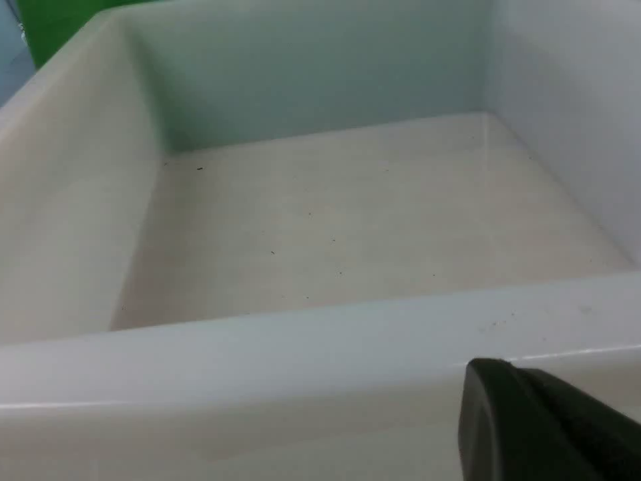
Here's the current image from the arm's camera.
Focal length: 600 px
1. camera to the surface at (x=332, y=331) longer than camera to the surface at (x=237, y=150)?
Nope.
2. Depth estimate for the surface at (x=91, y=329), please. (Unit: centimeters) No need to be exact. Reply in plain English.
The surface at (x=91, y=329) sits about 36 cm away.
3. which is nearer, the surface at (x=62, y=110) or the surface at (x=145, y=168)
Reply in plain English.
The surface at (x=62, y=110) is nearer.
4. Looking at this photo, would you say the surface at (x=407, y=357) is nearer to the camera than the surface at (x=408, y=216)?
Yep.
